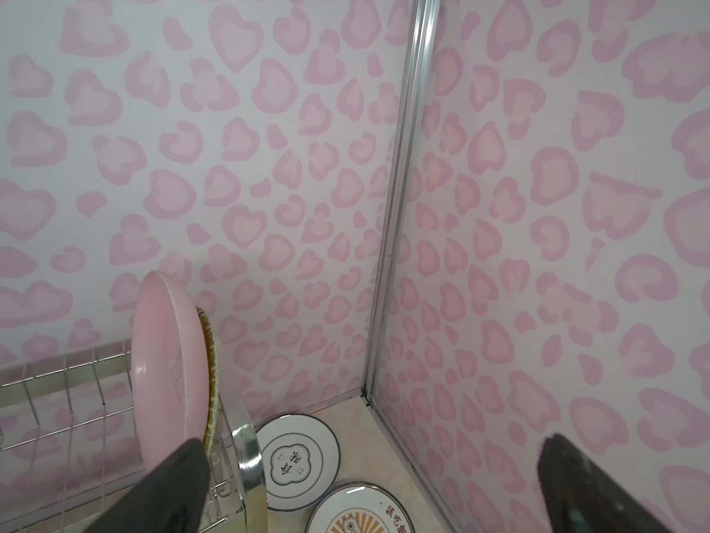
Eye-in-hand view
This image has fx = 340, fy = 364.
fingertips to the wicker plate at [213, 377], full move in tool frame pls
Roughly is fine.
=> Go 6 inches to the left, 6 inches down and 7 inches forward.
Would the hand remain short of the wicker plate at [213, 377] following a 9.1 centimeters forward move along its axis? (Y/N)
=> Y
